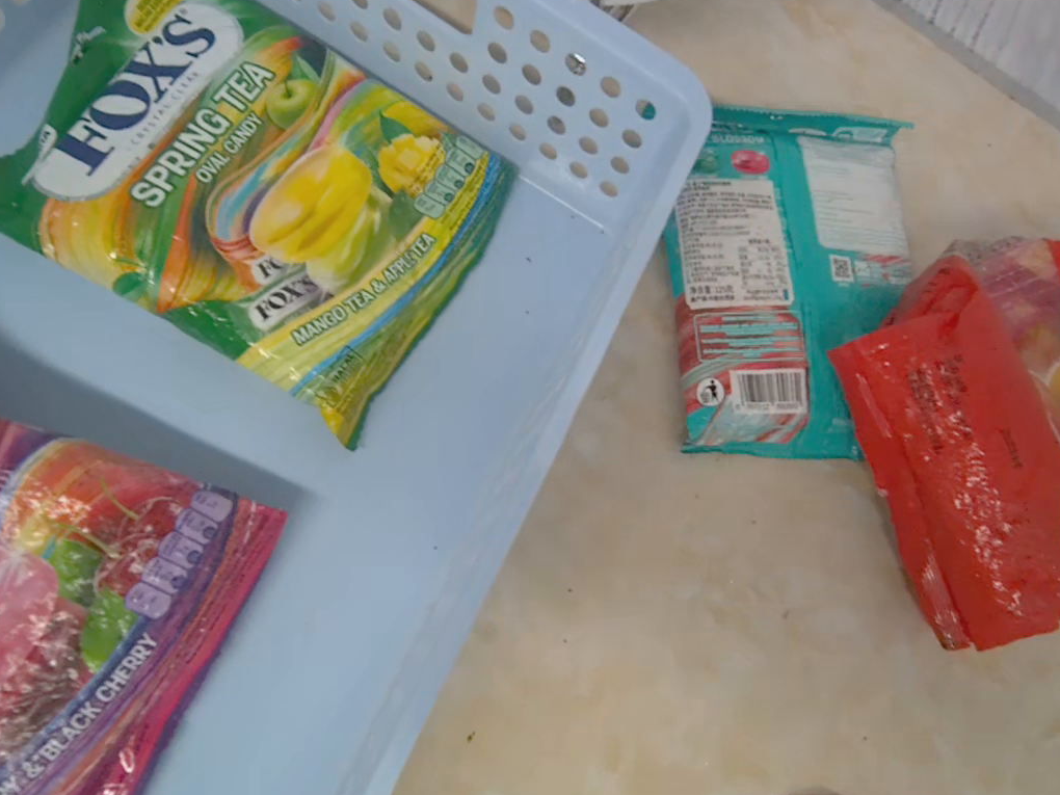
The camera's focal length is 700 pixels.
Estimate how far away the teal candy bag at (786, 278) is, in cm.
31.7
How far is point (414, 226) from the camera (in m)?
0.273
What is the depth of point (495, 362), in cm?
28.5
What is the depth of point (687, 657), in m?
0.279
